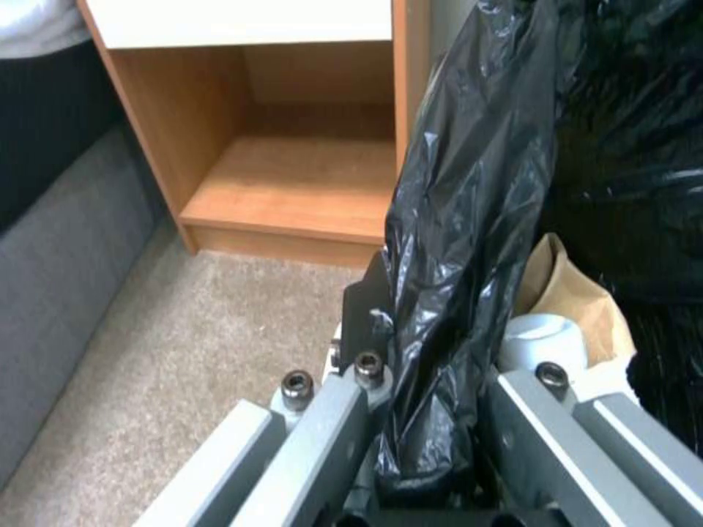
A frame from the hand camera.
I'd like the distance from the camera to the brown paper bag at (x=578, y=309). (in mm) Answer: 249 mm.
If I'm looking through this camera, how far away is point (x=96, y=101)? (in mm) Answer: 508 mm.
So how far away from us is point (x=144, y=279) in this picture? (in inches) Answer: 24.3 in.
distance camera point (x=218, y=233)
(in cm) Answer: 61.1 cm.
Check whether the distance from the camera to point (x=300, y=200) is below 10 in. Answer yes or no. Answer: No.
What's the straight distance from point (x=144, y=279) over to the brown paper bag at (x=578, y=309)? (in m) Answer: 0.635 m.
